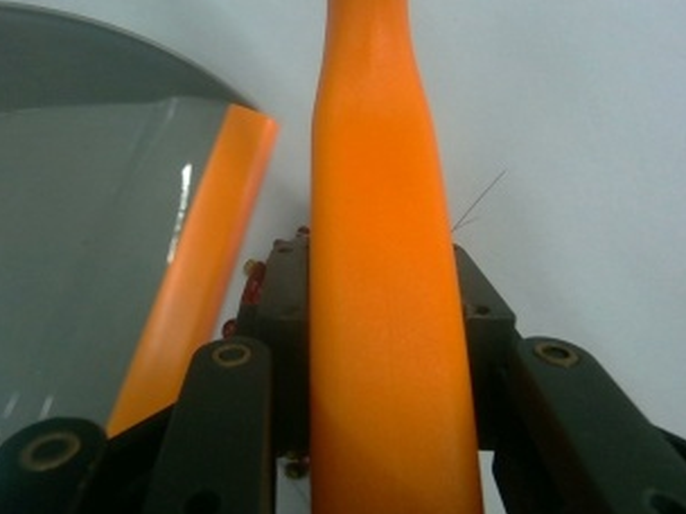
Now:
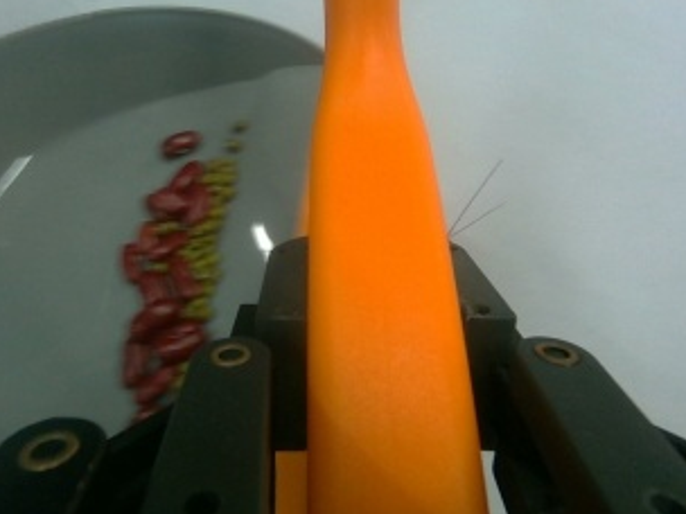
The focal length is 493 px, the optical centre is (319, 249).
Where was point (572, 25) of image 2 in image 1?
[514, 98]
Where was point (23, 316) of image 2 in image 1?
out of view
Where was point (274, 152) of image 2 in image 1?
[148, 206]
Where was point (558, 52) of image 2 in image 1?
[491, 131]
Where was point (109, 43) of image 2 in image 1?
out of view
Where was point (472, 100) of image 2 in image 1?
hidden
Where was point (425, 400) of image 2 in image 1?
moved
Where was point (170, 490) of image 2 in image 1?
on the gripper
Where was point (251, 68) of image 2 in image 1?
[144, 90]
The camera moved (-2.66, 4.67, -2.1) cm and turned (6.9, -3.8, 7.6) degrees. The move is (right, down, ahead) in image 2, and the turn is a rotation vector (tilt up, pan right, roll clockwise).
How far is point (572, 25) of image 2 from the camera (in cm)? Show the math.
In image 1: (514, 98)
Lens distortion: small
Without the rotation = (514, 98) rotated by (-6.9, 3.8, -7.6) degrees = (528, 131)
Shift in y = 131 - 25 = 106 px
Pixels from centre = 131 - 249 = -118 px
Depth = (focal length * move down - pixels from centre * move ahead) / shift = (493 * 4.67 - (-118) * (-2.1)) / 106 = (2302.31 - 247.8) / 106 = 2054.51 / 106 = 19.4 cm
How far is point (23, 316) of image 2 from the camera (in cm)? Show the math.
In image 1: out of view, so can't triangulate
Estimated depth: about 15.7 cm
